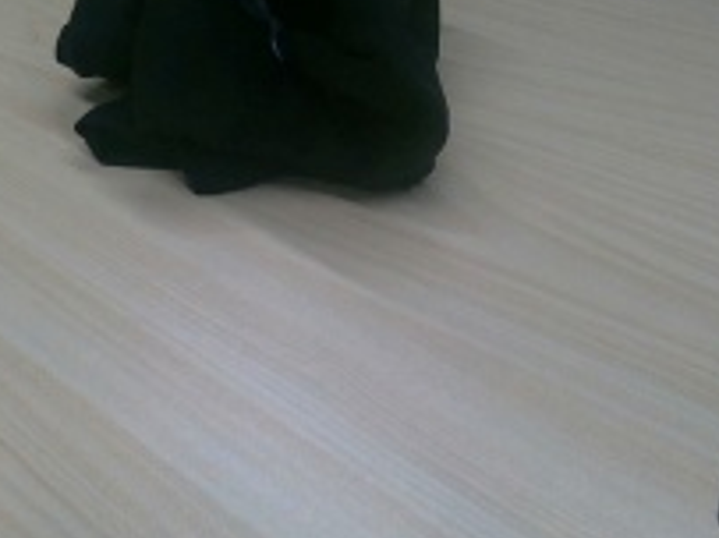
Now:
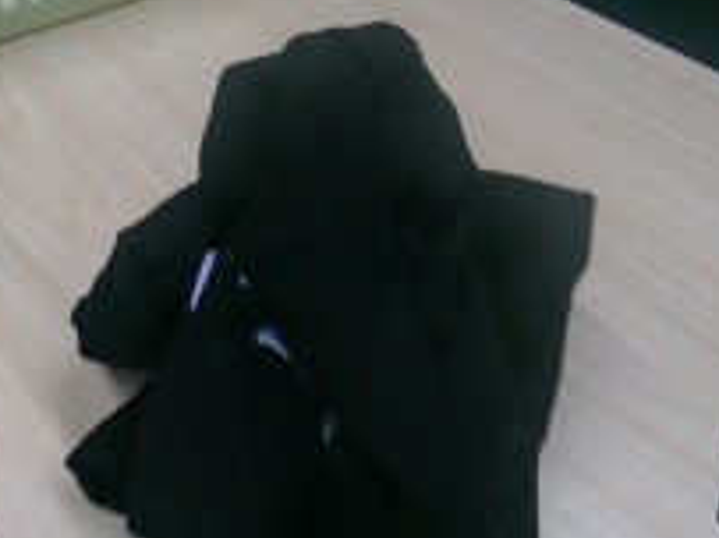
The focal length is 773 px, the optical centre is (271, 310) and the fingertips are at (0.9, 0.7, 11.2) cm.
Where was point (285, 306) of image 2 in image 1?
out of view
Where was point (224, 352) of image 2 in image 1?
out of view
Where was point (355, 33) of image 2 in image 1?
out of view
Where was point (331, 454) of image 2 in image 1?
[282, 59]
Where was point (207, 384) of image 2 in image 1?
[179, 15]
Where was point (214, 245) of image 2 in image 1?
out of view
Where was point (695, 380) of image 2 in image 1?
[550, 51]
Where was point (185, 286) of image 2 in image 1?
out of view
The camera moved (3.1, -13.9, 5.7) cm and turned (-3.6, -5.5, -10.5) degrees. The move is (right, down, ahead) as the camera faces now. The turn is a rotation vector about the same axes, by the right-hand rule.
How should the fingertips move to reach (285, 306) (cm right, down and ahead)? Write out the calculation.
Match in image 1: out of view, so can't triangulate
Depth by eye ≈ 19.8 cm
Right of the camera = (x - centre x) × depth / focal length = (285 - 271) × 19.8 / 773 = 0.4 cm
Down from the camera = (y - centre y) × depth / focal length = (306 - 310) × 19.8 / 773 = -0.1 cm
From the fingertips = (right, down, depth) - fingertips = (0.4, -0.1, 19.8) - (0.9, 0.7, 11.2) = (-0.5, -0.8, 8.6) cm
If I closed now, would that point be between the fingertips? no
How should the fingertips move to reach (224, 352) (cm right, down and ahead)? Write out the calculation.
Match in image 1: out of view, so can't triangulate
Depth by eye ≈ 20.5 cm
Right of the camera = (x - centre x) × depth / focal length = (224 - 271) × 20.5 / 773 = -1.2 cm
Down from the camera = (y - centre y) × depth / focal length = (352 - 310) × 20.5 / 773 = 1.1 cm
From the fingertips = (right, down, depth) - fingertips = (-1.2, 1.1, 20.5) - (0.9, 0.7, 11.2) = (-2.1, 0.4, 9.3) cm
If I closed now, would that point be between the fingertips? no
